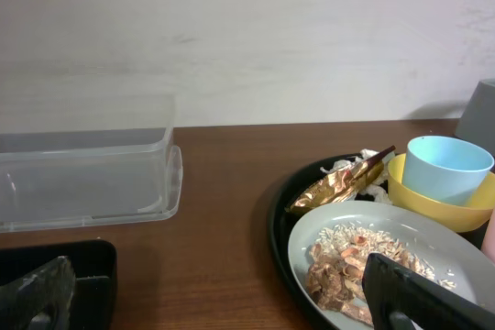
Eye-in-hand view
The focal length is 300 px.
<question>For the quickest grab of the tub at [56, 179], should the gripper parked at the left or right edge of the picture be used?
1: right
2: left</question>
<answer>2</answer>
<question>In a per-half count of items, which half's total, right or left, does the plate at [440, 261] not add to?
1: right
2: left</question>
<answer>2</answer>
